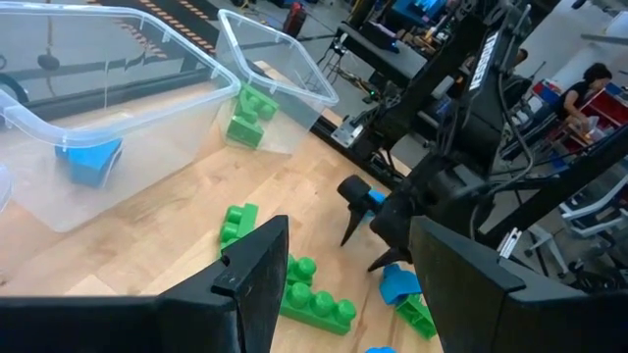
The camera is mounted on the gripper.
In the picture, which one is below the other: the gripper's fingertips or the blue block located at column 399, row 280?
the blue block located at column 399, row 280
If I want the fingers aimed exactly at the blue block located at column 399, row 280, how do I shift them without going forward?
11.8 centimeters right, 25.9 centimeters down
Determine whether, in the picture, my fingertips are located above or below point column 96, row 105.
below
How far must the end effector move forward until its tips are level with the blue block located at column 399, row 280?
31.2 centimeters
